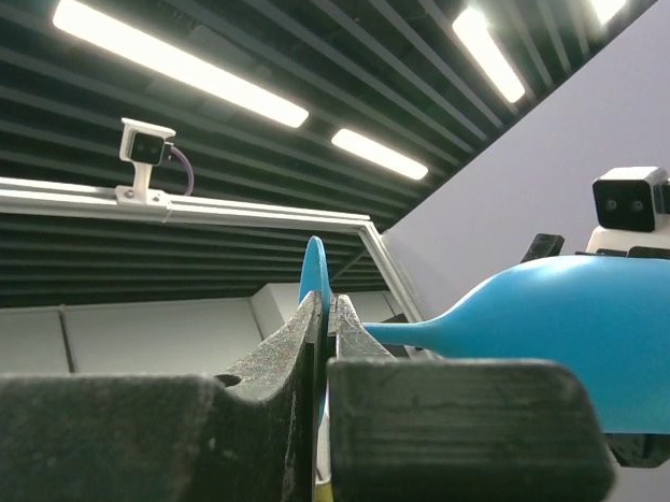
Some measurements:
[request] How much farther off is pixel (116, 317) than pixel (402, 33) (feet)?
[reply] 3.4 feet
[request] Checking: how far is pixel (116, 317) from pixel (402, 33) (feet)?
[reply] 9.1 feet
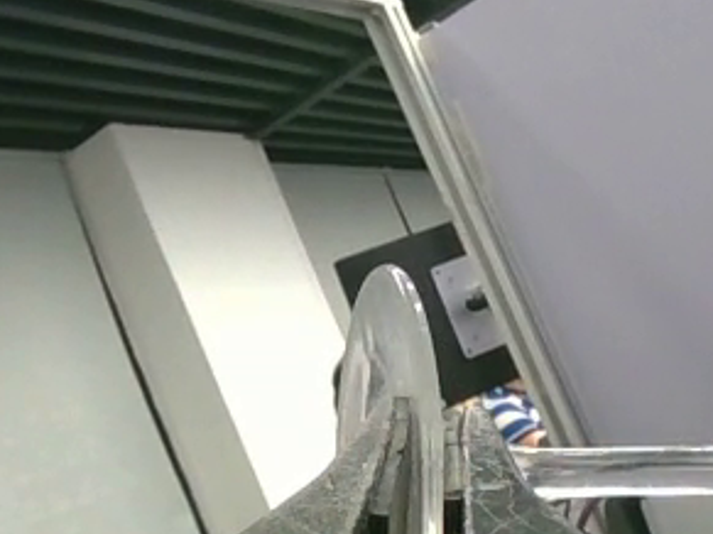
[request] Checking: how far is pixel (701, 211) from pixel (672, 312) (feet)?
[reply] 0.3 feet
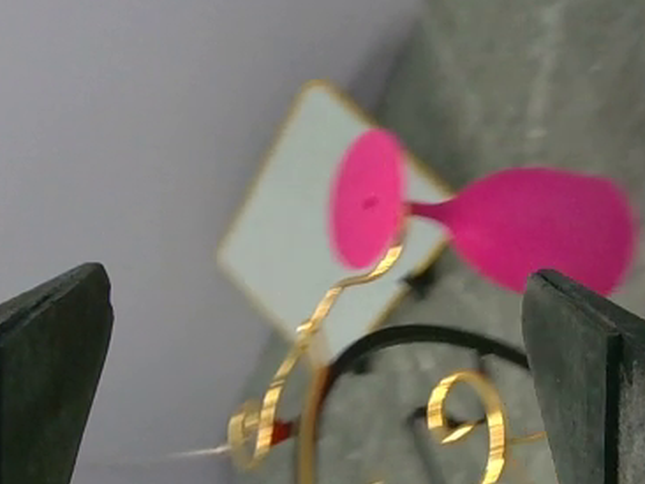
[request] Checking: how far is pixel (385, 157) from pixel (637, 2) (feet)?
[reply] 1.0 feet
